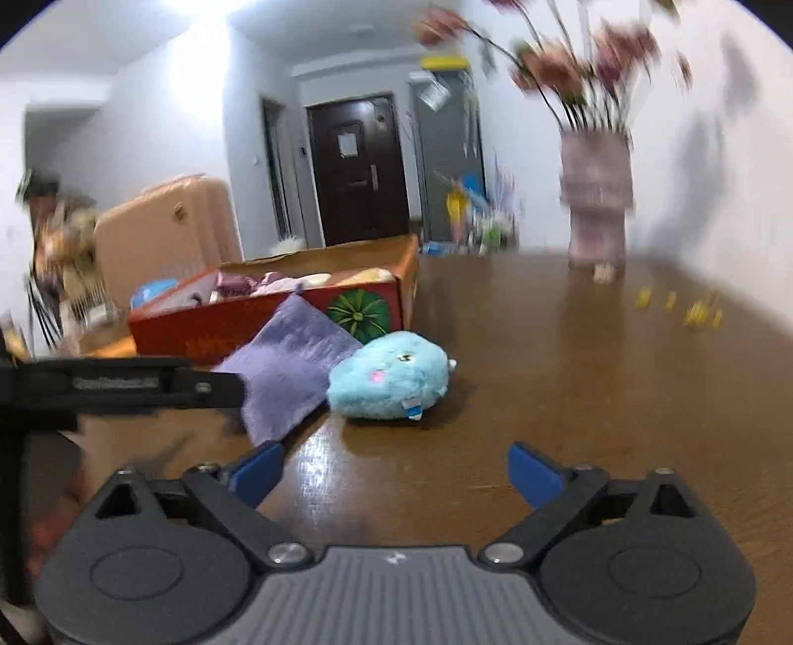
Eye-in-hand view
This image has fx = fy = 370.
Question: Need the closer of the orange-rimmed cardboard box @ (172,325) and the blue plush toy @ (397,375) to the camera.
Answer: blue plush toy

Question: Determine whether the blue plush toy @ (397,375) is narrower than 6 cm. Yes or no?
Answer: no

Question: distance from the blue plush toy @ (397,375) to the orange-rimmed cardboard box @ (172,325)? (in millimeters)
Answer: 249

